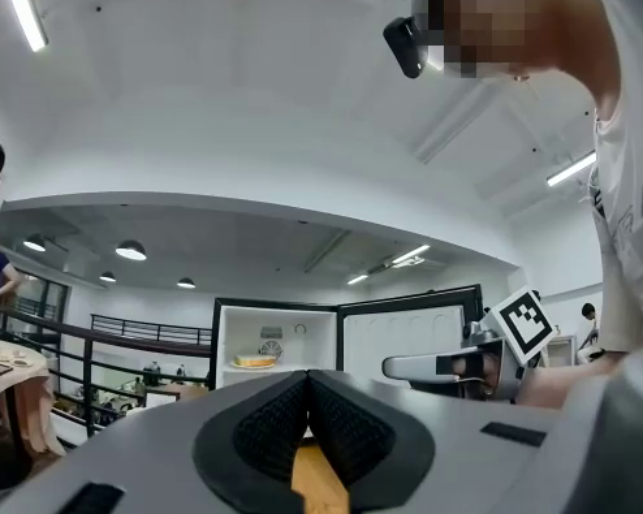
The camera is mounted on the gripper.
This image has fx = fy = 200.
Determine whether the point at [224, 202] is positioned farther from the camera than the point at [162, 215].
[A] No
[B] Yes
A
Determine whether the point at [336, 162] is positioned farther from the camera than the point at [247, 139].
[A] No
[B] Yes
B
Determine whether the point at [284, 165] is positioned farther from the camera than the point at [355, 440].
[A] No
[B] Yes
B
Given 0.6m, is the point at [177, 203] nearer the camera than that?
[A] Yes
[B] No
B
